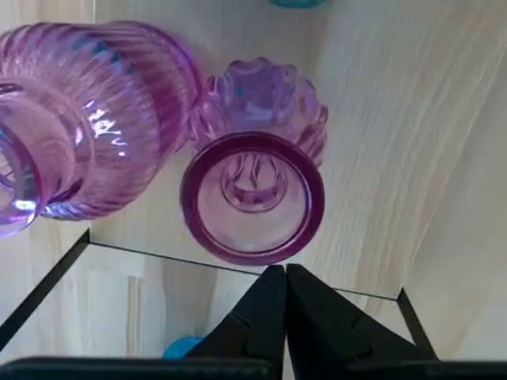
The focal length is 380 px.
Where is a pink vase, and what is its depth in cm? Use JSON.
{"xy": [57, 137], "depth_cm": 9.5}
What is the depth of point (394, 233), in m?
0.223
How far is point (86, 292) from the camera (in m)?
0.307
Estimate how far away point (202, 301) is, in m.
0.305
